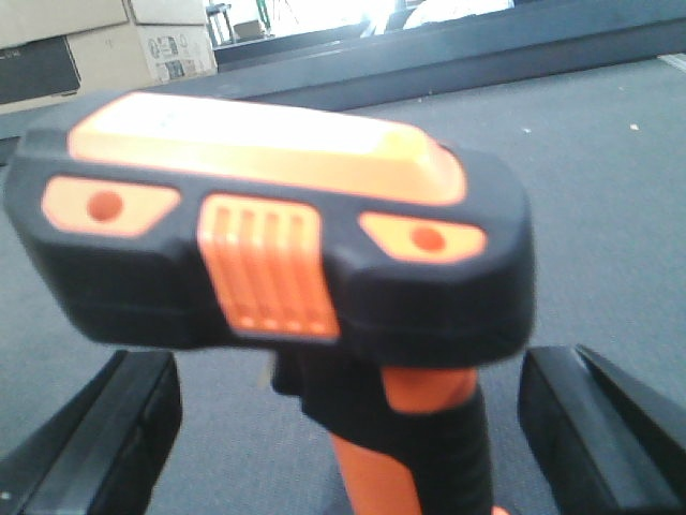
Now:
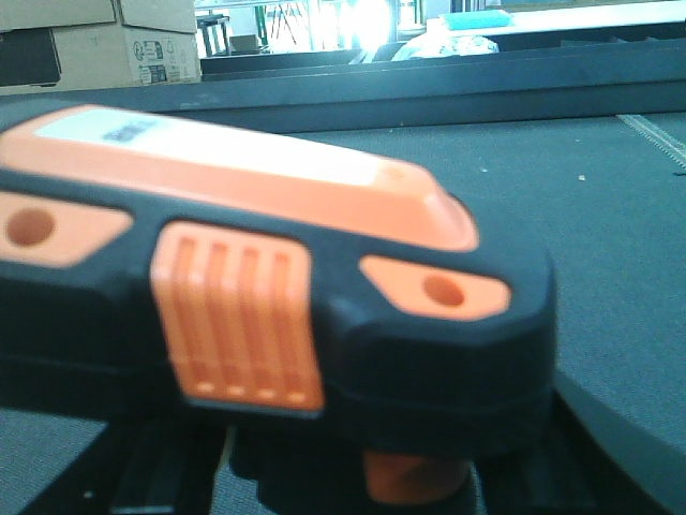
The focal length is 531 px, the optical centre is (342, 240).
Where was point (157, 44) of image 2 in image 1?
[170, 39]
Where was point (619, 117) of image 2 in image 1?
[661, 58]
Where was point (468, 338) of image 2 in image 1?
moved
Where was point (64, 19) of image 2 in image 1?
[78, 25]
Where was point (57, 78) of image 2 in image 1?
[77, 86]
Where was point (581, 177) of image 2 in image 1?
[633, 127]
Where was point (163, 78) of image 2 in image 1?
[180, 74]
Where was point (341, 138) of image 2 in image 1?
[372, 113]
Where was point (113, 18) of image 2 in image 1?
[125, 18]
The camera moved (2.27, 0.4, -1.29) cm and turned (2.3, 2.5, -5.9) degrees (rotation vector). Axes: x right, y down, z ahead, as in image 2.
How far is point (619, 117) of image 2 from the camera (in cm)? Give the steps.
Same point in image 1: (661, 58)
Lens distortion: small
With the camera's turn undone = (661, 58) rotated by (-2.3, -2.5, 5.9) degrees = (642, 117)
Disparity in x = 642 - 619 = 23 px
Pixels from centre = 642 - 342 = 300 px
Depth = (focal length × move right - pixels from centre × move ahead) / disparity = (531 × 2.27 - 300 × (-1.29)) / 23 = (1205.37 - (-387)) / 23 = 1592.37 / 23 = 69.2 cm
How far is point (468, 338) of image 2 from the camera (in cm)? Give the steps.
Same point in image 1: it moved, so can't triangulate
Estimated depth ≈ 6.3 cm
